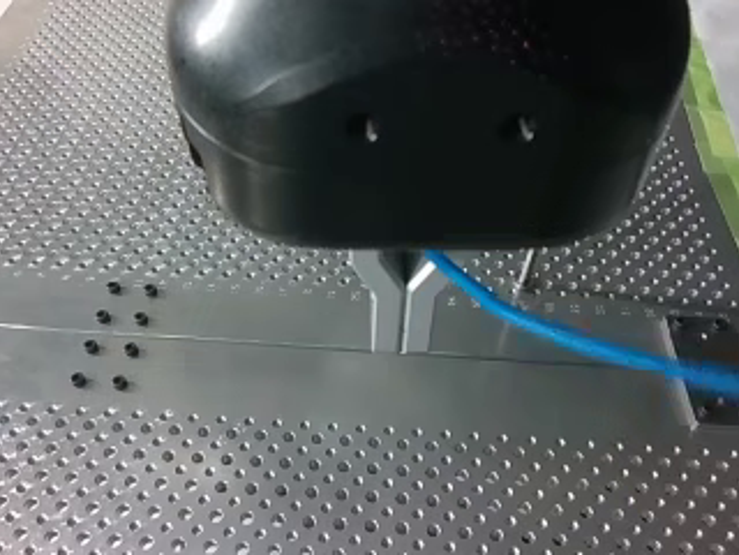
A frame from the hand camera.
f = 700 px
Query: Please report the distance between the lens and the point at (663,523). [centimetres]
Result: approx. 45.7 cm
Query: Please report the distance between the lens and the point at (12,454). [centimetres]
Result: approx. 46.7 cm
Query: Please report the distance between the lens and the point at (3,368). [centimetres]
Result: approx. 51.3 cm
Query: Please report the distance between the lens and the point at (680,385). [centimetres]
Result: approx. 53.0 cm
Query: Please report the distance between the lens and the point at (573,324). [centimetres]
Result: approx. 56.5 cm
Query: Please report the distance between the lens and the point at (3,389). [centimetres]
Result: approx. 50.1 cm
